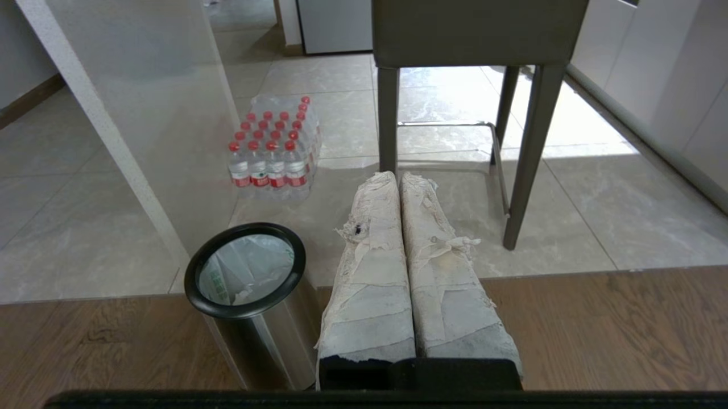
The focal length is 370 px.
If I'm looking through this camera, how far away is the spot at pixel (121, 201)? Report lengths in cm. Around 130.8 centimetres.
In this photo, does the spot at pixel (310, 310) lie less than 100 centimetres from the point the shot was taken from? Yes.
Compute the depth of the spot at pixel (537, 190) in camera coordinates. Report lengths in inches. 48.3 inches.
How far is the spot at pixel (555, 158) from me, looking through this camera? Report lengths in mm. Depth: 1358 millimetres.
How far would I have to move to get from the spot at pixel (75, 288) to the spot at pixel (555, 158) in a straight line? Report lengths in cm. 160.9 centimetres or so.
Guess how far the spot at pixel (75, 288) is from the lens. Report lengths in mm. 1018 millimetres, roughly.
